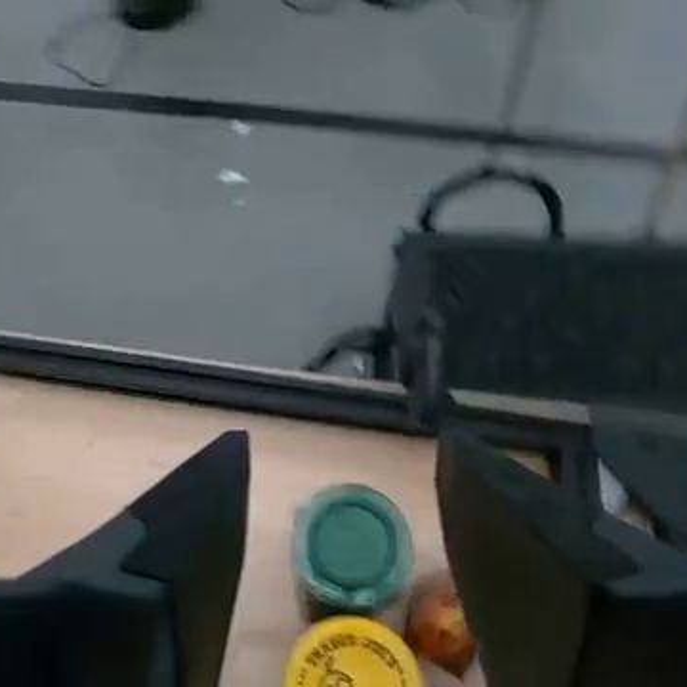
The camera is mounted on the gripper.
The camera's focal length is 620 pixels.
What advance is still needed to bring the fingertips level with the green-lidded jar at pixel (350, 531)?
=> Looking down the gripper's axis, the fingertips are behind the green-lidded jar at pixel (350, 531) by 98 millimeters.
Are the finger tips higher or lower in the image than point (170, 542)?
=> The finger tips are higher in the image.
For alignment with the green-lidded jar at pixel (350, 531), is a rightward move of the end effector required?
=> Yes.
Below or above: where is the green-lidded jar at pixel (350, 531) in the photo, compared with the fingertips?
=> The green-lidded jar at pixel (350, 531) appears below the fingertips in the photo.
